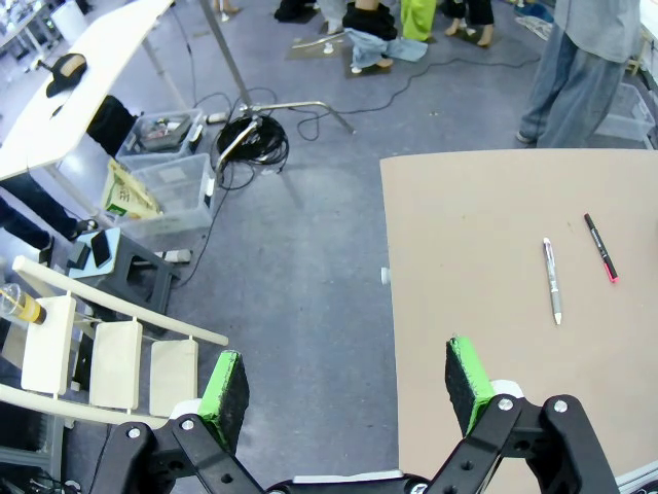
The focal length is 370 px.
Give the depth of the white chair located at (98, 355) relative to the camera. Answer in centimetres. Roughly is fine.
113 cm from the camera.

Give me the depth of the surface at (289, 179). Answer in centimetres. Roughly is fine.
Roughly 186 cm from the viewpoint.

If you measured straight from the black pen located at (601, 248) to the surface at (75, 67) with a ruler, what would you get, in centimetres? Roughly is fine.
~178 cm

